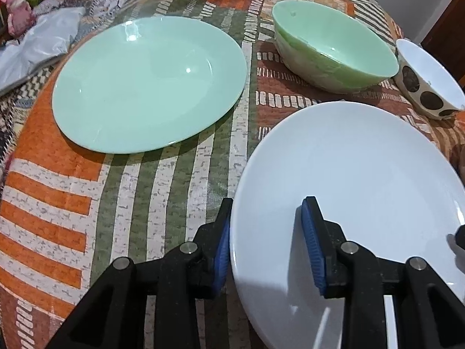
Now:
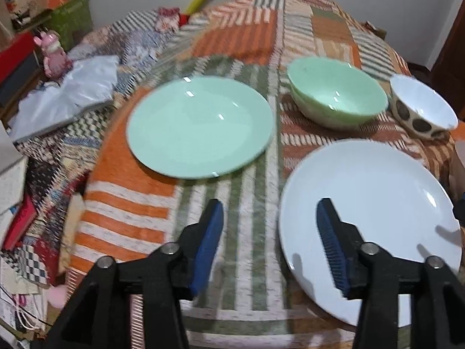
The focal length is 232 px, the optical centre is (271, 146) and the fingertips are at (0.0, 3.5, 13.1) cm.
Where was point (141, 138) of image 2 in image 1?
[69, 97]
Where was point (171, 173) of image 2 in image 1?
[95, 146]
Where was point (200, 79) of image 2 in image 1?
[156, 18]
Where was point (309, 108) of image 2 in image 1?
[297, 57]
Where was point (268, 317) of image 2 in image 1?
out of view
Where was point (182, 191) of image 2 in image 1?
[109, 173]
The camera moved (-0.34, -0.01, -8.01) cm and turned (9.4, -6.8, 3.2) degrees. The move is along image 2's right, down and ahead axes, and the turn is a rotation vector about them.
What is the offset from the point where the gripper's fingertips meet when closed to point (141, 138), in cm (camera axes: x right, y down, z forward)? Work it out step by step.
In image 1: (69, 97)
Lens distortion: too large to triangulate
Estimated depth: about 24.1 cm
Right of the camera: about -15.3 cm
Down from the camera: about -0.9 cm
Offset = (right, down, depth) - fingertips = (-15.3, -0.9, 24.1) - (0.0, 3.5, 13.1) = (-15.3, -4.4, 11.0) cm
Between the fingers? no
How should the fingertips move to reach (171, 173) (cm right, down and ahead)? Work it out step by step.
In image 1: (95, 146)
Lens distortion: too large to triangulate
Estimated depth: about 20.8 cm
Right of the camera: about -9.7 cm
Down from the camera: about 2.7 cm
Offset = (right, down, depth) - fingertips = (-9.7, 2.7, 20.8) - (0.0, 3.5, 13.1) = (-9.7, -0.8, 7.7) cm
Between the fingers? no
